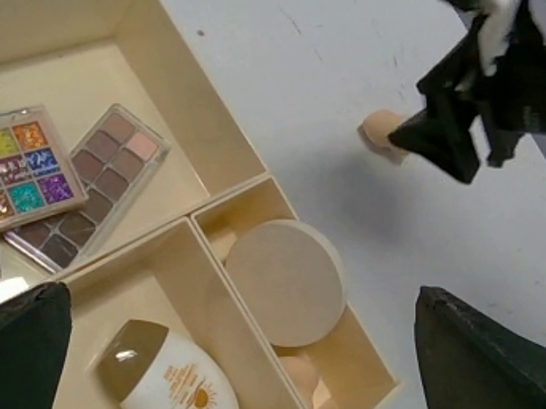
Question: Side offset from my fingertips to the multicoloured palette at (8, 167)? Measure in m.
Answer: 0.150 left

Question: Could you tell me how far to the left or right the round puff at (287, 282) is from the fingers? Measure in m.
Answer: 0.021 right

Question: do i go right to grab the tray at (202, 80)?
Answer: No

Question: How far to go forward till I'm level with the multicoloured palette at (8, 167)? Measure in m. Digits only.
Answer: 0.186

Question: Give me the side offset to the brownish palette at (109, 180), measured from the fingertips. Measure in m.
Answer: 0.100 left

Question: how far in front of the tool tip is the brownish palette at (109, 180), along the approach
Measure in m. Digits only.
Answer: 0.211

